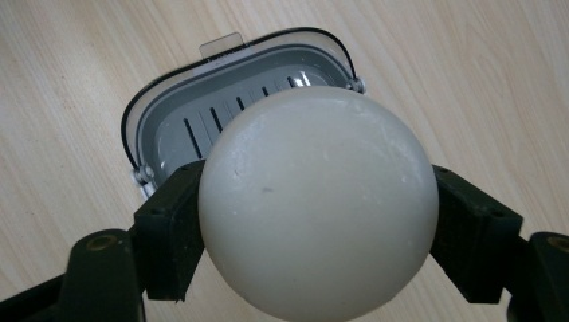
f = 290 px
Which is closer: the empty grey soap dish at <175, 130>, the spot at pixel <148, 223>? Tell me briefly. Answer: Looks like the spot at pixel <148, 223>.
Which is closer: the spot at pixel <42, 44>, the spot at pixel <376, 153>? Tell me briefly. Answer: Looks like the spot at pixel <376, 153>.
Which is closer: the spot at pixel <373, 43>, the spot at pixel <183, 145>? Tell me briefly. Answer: Looks like the spot at pixel <183, 145>.
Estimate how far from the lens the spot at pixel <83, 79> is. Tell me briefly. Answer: Maybe 18.9 centimeters.
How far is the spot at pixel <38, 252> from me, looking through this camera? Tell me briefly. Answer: Roughly 18.4 centimeters from the viewpoint.
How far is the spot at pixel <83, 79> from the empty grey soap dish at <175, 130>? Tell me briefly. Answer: approx 7.7 centimeters
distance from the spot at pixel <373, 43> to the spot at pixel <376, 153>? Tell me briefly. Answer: Looks like 17.0 centimeters.
